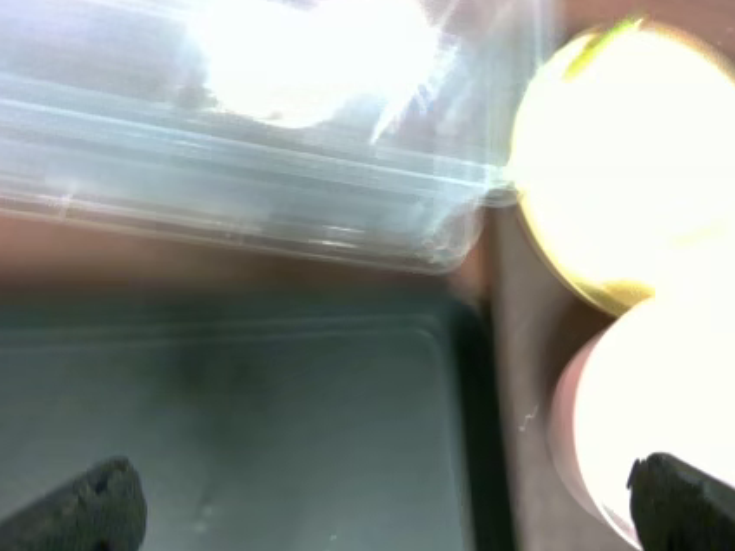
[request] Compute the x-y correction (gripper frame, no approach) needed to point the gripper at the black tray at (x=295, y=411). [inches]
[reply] 1.6 inches to the left / 4.1 inches down
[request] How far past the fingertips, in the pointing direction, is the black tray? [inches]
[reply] 5.9 inches
